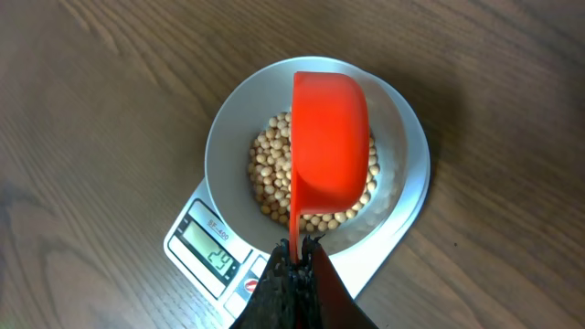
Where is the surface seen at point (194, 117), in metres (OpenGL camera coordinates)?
(-0.095, 0.045, -0.294)

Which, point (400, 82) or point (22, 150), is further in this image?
point (22, 150)

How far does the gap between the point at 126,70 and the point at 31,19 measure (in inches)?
7.48

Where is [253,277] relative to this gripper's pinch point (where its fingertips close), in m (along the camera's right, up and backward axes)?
(-0.028, -0.055, -0.137)

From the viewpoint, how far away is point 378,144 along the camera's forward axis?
0.636 ft

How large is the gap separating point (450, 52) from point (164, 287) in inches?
12.68

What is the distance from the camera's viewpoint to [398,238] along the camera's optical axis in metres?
0.206

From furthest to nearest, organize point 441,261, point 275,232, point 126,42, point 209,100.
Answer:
point 126,42 > point 209,100 > point 441,261 > point 275,232

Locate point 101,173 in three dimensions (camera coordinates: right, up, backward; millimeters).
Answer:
(-200, -11, -315)

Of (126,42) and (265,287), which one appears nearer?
(265,287)

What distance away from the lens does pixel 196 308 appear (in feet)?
0.855

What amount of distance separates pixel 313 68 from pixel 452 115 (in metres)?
0.125

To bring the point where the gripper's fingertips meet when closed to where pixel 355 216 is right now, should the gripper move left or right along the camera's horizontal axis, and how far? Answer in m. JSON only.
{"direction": "right", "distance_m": 0.043}

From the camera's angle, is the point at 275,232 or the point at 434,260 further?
the point at 434,260

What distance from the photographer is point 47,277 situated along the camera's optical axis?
31.1 centimetres

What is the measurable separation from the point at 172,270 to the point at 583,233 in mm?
319

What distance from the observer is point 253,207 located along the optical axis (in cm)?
20.3

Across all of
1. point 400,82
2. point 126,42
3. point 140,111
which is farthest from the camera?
point 126,42

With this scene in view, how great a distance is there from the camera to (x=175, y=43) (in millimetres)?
316

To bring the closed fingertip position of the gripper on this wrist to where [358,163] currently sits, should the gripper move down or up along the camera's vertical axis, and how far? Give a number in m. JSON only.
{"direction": "up", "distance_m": 0.035}

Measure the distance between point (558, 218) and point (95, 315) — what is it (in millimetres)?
399

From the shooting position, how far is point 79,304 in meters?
0.295

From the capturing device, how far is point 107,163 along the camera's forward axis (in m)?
0.314

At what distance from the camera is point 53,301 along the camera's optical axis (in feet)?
0.997

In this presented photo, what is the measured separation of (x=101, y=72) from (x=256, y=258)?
0.281 metres

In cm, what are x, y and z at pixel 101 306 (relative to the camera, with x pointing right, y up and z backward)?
(-18.5, -14.1, -28.8)

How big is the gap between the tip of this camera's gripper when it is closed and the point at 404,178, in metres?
0.087
